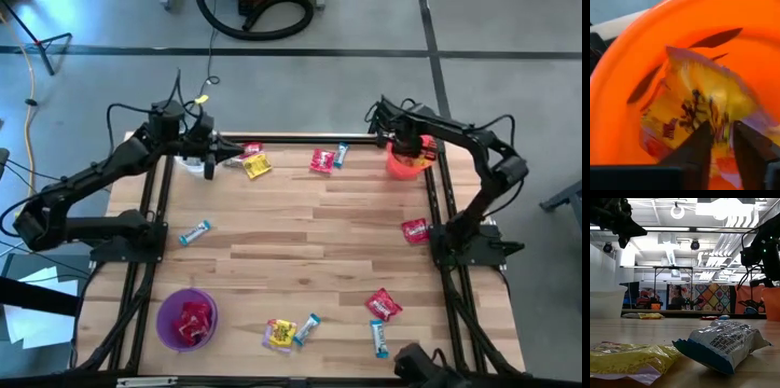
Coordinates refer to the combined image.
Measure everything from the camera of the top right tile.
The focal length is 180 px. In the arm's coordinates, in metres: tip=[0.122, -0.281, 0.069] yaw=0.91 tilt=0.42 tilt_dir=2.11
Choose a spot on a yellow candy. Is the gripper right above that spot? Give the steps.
Yellow candy: at (704, 103)
Where the gripper would land: (724, 127)
Gap right in the image ≈ -0.012 m
Gap up in the image ≈ 0.014 m
Image right, in the arm's axes = (cos(yaw), sin(yaw)) = (cos(0.91), sin(0.91)) = (0.614, 0.790)
Image up, in the arm's axes = (-sin(yaw), cos(yaw)) = (-0.790, 0.614)
Move = gap right * image right + gap up * image up = -0.012 * (0.614, 0.790) + 0.014 * (-0.790, 0.614) = (-0.018, -0.001) m
Goal = tip + move = (0.122, -0.281) + (-0.018, -0.001) = (0.104, -0.282) m
Distance to move = sqrt((-0.018)^2 + (-0.001)^2) = 0.018 m
Lined up (within 0.02 m)? 0.018 < 0.02, so yes
